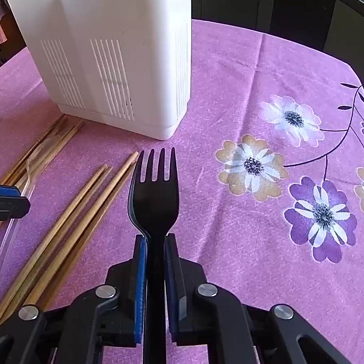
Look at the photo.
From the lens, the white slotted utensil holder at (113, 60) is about 15.1 centimeters away.
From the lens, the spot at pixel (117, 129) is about 22.2 centimeters away.
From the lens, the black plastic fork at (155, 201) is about 13.2 centimeters away.
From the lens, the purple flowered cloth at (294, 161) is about 20.3 centimeters away.
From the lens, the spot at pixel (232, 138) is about 21.6 centimeters away.
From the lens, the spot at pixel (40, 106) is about 24.7 centimeters away.
